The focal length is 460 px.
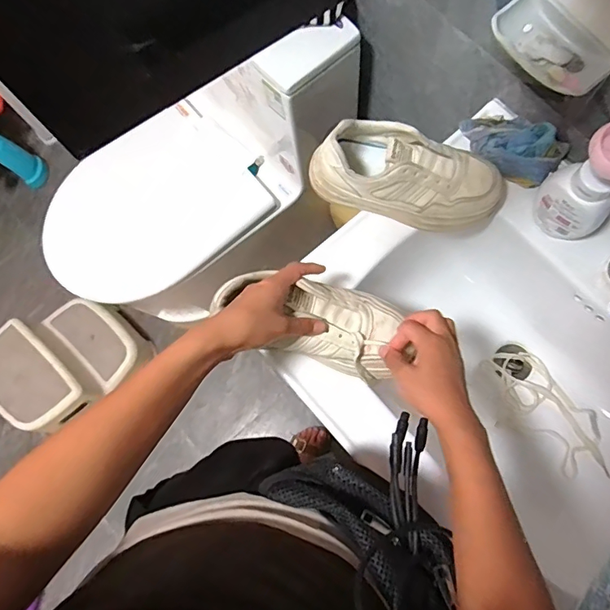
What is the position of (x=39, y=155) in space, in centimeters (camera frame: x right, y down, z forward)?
(-77.1, -43.6, 143.1)

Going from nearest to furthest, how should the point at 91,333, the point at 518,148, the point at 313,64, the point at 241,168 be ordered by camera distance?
the point at 518,148 → the point at 313,64 → the point at 241,168 → the point at 91,333

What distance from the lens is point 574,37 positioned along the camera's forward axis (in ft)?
1.517

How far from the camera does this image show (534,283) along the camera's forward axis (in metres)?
0.644

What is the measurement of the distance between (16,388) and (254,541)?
1.010 m

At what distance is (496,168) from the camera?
57.1 centimetres

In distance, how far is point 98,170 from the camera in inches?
38.48

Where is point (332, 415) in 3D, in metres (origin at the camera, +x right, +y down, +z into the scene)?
(0.034, 0.131, 0.548)

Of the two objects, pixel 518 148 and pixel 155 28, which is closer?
pixel 155 28

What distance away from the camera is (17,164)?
1343 millimetres

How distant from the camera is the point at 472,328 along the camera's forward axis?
67.8 centimetres

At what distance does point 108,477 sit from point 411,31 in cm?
70.2

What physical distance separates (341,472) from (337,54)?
0.606 metres

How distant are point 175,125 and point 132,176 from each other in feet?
0.442

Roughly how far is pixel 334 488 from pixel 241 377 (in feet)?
2.948

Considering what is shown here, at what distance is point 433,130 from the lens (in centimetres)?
76.3

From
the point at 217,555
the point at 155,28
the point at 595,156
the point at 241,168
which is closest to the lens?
the point at 155,28

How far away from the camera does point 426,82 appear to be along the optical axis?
28.39 inches

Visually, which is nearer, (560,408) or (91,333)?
(560,408)

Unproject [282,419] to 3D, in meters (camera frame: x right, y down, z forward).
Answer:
(-0.058, 0.310, 1.259)

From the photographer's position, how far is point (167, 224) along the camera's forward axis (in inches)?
37.86

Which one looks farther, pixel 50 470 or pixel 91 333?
pixel 91 333

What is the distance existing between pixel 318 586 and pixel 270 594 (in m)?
0.032
